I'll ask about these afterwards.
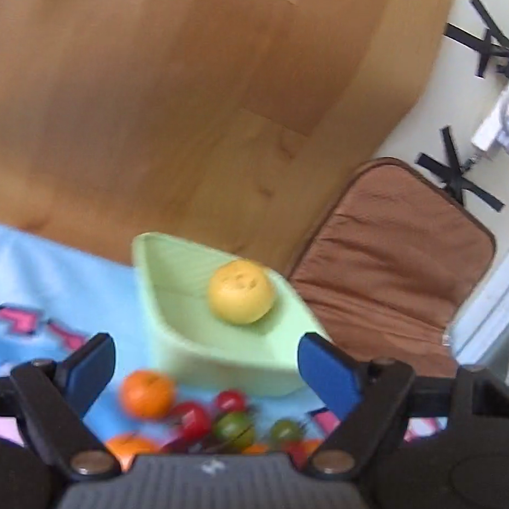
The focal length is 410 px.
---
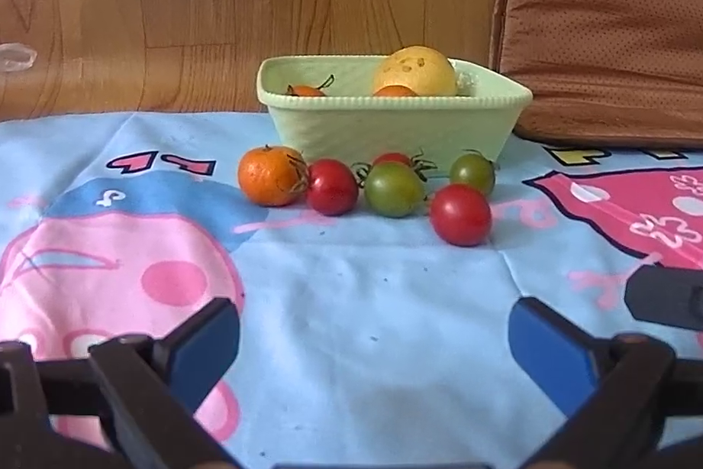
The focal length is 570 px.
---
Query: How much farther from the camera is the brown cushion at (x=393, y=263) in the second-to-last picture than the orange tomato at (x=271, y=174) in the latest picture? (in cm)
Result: 23.9 cm
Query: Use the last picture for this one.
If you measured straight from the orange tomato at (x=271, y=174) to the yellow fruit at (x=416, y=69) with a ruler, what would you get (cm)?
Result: About 17.2 cm
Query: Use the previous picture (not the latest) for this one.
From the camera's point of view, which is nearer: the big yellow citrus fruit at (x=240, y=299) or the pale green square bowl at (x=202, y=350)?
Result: The pale green square bowl
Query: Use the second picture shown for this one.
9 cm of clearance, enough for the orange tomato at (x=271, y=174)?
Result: Yes
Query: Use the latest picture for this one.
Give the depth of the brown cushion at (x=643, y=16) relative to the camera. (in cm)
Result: About 52.5 cm
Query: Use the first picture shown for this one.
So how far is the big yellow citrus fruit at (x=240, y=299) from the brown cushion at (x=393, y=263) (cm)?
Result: About 27.3 cm
